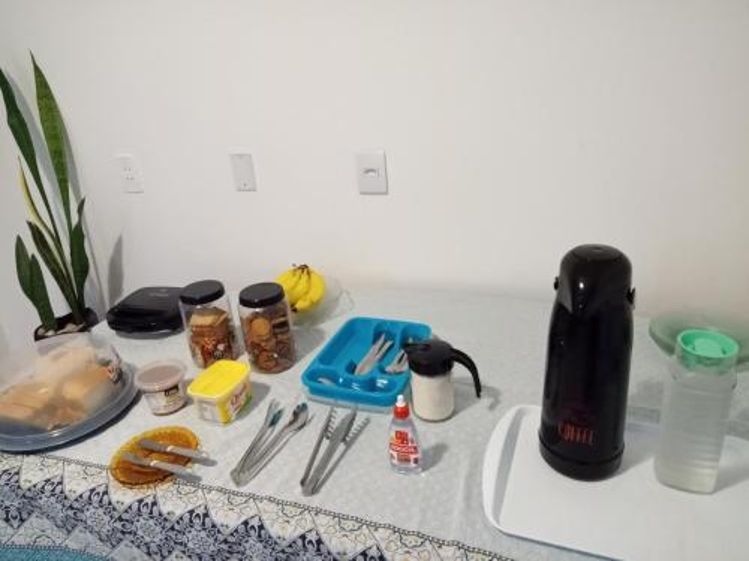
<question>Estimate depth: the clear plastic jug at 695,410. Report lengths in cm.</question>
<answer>About 97.9 centimetres</answer>
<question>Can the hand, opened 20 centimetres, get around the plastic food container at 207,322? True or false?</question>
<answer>True</answer>
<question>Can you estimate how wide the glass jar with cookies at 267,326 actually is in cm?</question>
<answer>About 9.8 centimetres</answer>
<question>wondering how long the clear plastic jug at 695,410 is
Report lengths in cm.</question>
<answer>About 23.5 centimetres</answer>
